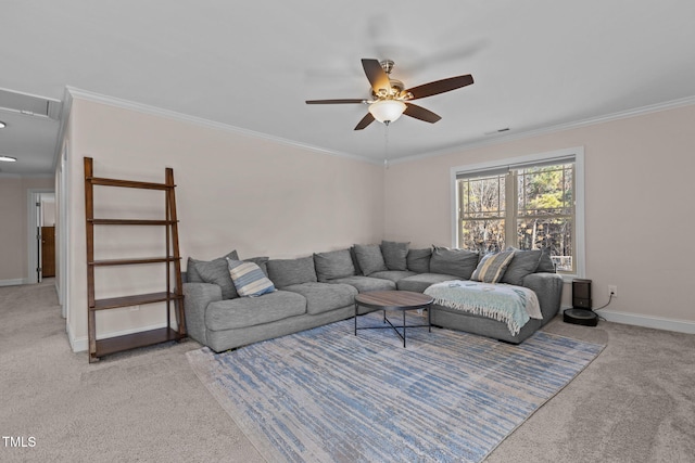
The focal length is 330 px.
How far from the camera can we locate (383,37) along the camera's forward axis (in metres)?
2.27

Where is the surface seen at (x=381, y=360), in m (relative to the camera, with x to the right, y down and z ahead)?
(0.30, 1.12, 2.84)

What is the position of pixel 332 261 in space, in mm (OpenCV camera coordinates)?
(-219, 454, 4887)

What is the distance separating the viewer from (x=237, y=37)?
2256 millimetres

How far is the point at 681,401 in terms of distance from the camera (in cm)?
214

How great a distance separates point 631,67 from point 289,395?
12.3ft

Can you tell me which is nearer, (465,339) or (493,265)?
(465,339)

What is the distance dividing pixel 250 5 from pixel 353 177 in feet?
13.2

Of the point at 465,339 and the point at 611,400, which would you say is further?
the point at 465,339

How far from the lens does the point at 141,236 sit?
3502 millimetres

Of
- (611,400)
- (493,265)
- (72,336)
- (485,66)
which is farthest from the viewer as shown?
(493,265)

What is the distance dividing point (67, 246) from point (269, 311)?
2.26 metres

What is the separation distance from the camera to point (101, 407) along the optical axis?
7.00 ft

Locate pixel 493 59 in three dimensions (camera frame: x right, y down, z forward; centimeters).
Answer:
(115, -136, 257)

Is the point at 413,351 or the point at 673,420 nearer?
the point at 673,420

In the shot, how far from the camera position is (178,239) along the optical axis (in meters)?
3.69

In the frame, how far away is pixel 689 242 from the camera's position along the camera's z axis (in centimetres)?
347

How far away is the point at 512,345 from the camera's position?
318 centimetres

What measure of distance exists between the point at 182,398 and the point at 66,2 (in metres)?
2.55

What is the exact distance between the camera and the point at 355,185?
595 cm

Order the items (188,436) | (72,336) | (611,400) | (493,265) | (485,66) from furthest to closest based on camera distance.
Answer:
(493,265) > (72,336) > (485,66) > (611,400) > (188,436)

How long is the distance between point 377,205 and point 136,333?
4346 millimetres

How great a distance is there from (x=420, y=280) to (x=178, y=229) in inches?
123
